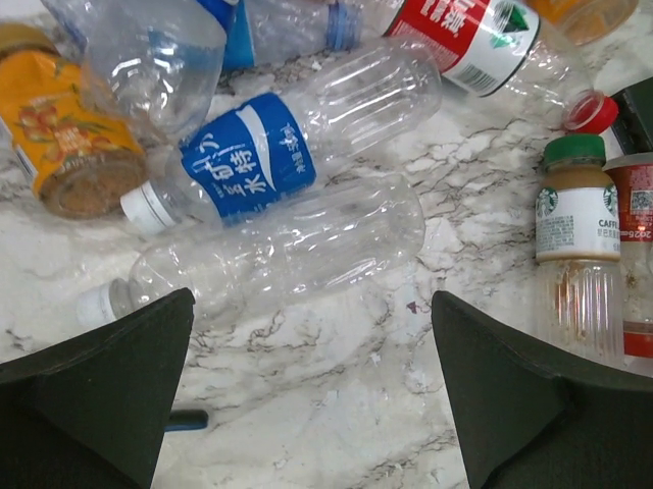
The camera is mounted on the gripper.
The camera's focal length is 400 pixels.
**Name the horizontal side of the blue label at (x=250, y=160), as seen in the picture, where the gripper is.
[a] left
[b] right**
[b]

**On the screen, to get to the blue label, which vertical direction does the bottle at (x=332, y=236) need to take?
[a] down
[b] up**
[b]

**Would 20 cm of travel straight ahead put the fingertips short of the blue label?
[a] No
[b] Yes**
[a]

